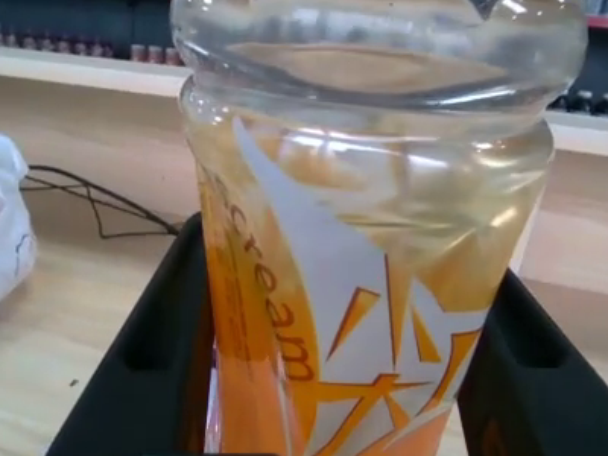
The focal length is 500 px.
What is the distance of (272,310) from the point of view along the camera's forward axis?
0.081m

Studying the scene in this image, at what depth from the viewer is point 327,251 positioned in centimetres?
7.5

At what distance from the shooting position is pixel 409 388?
87 millimetres

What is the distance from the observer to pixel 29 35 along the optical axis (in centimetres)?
194.8

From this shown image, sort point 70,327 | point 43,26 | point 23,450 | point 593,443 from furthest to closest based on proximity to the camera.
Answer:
point 43,26 → point 70,327 → point 23,450 → point 593,443

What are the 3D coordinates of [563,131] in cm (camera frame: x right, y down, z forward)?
(21.2, -7.9, 41.1)

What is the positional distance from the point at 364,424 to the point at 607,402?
0.127ft

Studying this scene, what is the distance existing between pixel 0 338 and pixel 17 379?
2.15 inches

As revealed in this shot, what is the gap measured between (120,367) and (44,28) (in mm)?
2263

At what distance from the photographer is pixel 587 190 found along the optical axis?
0.490 metres

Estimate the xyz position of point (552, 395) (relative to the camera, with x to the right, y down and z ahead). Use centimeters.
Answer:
(3.7, 2.5, 7.4)

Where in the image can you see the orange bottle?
[368,271]

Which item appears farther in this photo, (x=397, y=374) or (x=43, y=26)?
(x=43, y=26)

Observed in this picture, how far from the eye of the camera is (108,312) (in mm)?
404

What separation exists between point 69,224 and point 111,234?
5.3cm

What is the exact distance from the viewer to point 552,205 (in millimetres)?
502

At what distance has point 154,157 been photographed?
58.8cm

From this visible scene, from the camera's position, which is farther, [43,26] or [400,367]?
[43,26]
